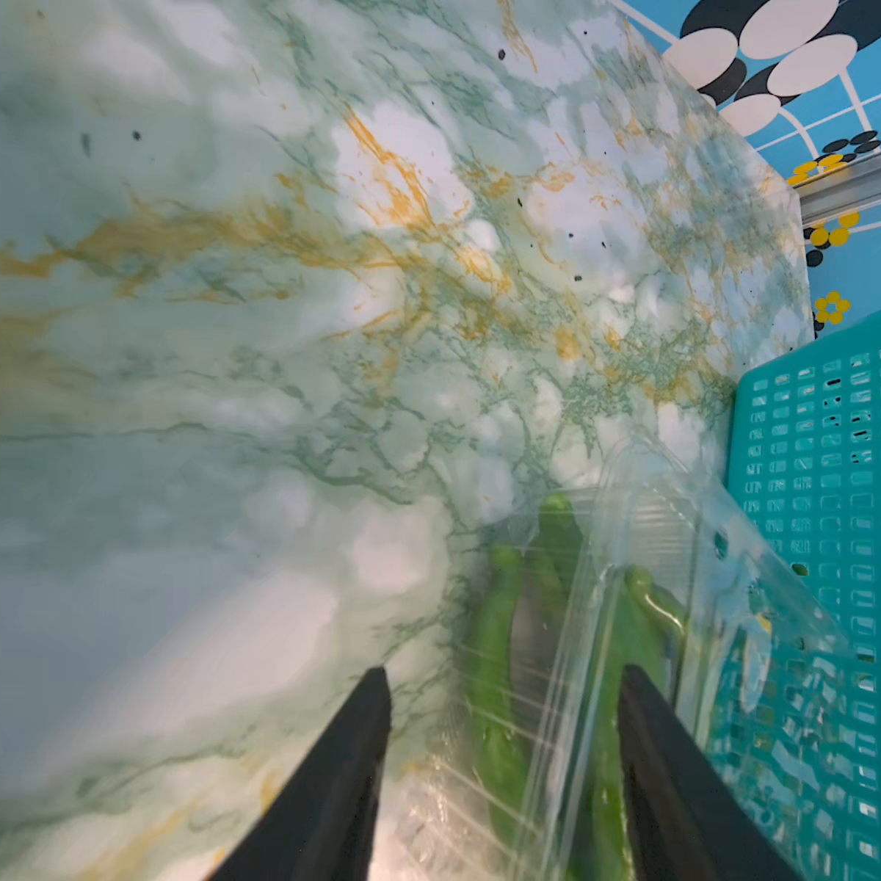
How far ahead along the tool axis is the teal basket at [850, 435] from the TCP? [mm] 155 mm
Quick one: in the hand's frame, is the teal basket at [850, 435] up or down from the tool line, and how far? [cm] down: 3.3 cm
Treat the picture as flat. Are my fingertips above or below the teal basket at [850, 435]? below
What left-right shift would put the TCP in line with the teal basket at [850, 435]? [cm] right: 17.9 cm
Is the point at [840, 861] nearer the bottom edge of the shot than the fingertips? yes
